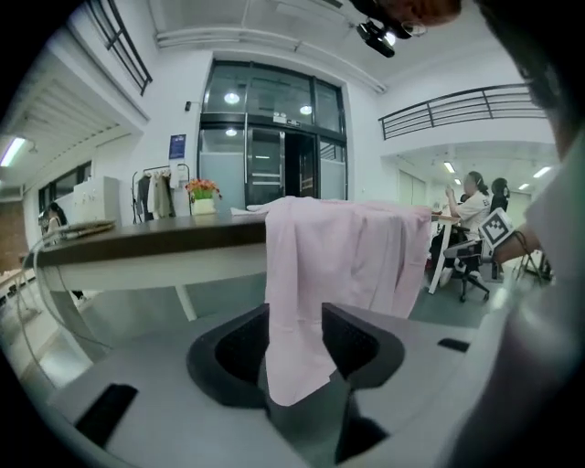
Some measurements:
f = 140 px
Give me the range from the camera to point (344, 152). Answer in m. 3.32m
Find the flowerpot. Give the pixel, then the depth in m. (203, 197), 0.60m
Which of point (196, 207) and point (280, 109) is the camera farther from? point (280, 109)
